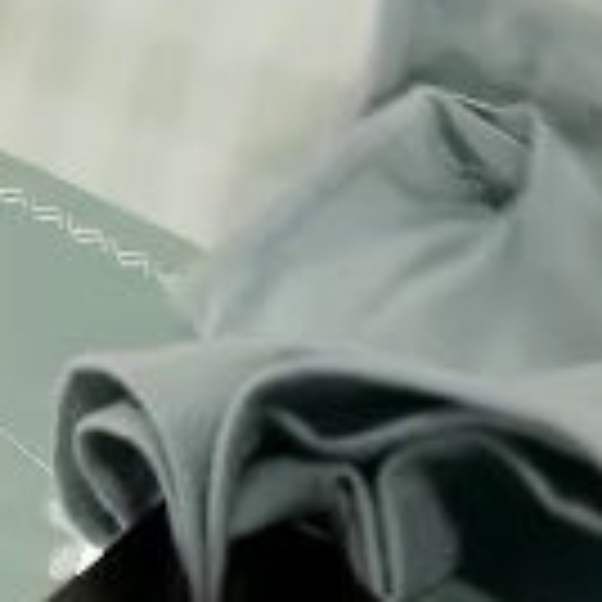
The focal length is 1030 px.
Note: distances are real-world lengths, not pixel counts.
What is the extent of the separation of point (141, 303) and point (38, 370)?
0.285ft

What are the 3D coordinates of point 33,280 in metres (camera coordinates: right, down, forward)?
(-0.140, -0.011, 0.530)

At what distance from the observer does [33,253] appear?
53.2cm

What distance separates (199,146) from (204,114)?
1.4 cm

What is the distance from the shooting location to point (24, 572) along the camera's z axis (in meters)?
0.52

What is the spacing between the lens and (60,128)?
52.4 centimetres

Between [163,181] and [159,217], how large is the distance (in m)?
0.02

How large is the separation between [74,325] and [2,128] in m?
0.14

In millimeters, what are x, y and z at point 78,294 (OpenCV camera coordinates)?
(-110, -3, 503)

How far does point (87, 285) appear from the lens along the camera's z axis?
1.640ft

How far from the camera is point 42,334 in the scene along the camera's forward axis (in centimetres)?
52.1

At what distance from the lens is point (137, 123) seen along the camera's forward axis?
481 mm

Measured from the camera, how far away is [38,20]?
544 mm

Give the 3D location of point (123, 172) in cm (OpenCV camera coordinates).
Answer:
(-8.5, -6.1, 48.7)

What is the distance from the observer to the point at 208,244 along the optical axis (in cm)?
44.3

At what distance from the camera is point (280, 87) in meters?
0.42

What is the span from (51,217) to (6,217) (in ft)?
0.14

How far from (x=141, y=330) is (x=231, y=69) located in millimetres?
124
